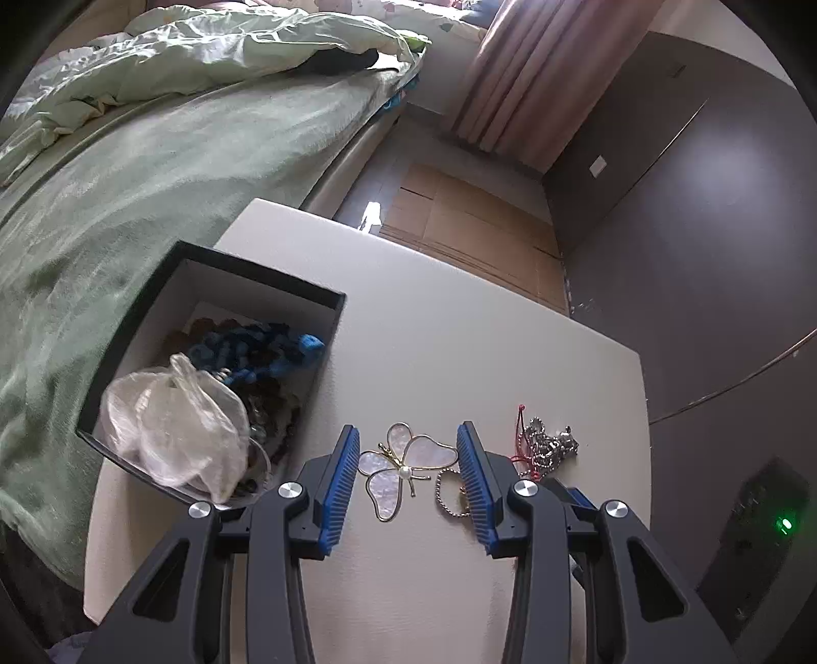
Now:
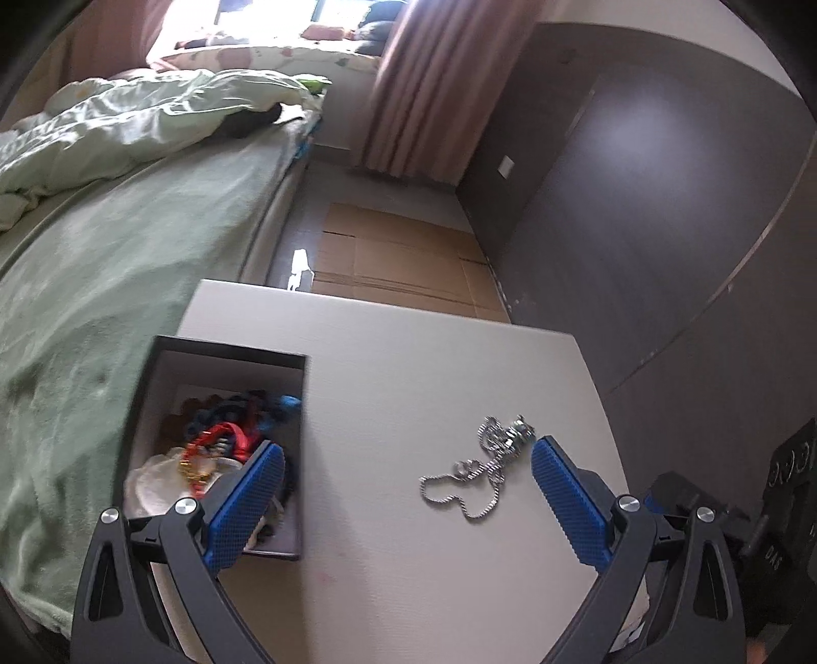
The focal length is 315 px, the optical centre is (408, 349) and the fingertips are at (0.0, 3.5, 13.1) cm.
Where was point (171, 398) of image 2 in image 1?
[186, 314]
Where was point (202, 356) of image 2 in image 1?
[227, 273]
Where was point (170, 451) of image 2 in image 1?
[161, 369]
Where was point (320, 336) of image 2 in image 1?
[369, 280]
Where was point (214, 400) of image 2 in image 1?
[229, 324]
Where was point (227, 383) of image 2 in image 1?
[249, 309]
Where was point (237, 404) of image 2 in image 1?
[252, 334]
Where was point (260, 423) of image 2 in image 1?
[273, 362]
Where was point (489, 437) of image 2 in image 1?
[530, 442]
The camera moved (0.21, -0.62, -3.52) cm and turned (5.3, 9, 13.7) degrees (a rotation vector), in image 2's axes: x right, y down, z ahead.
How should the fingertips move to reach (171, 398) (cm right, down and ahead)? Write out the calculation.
In image 1: (186, 314)
Lens distortion: too large to triangulate
Estimated depth: about 16.9 cm
Right of the camera: about -16.3 cm
Down from the camera: about 3.4 cm
Offset = (right, down, depth) - fingertips = (-16.3, 3.4, 16.9) - (0.0, 3.5, 13.1) = (-16.3, -0.1, 3.8) cm
If I closed now, would that point be between the fingertips? no
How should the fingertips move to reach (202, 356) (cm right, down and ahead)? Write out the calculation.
In image 1: (227, 273)
Lens distortion: too large to triangulate
Estimated depth: about 16.5 cm
Right of the camera: about -12.8 cm
Down from the camera: about 0.4 cm
Offset = (right, down, depth) - fingertips = (-12.8, 0.4, 16.5) - (0.0, 3.5, 13.1) = (-12.8, -3.1, 3.4) cm
If I closed now, would that point be between the fingertips? no
